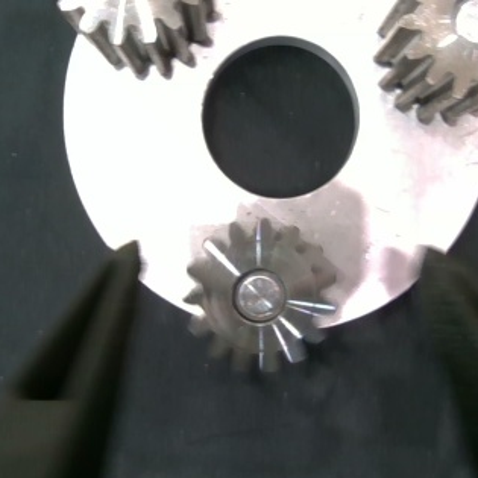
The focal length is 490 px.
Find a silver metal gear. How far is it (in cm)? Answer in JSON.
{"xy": [264, 273], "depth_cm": 12.7}
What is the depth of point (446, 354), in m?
0.105
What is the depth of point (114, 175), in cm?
15.5
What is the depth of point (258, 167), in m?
0.162
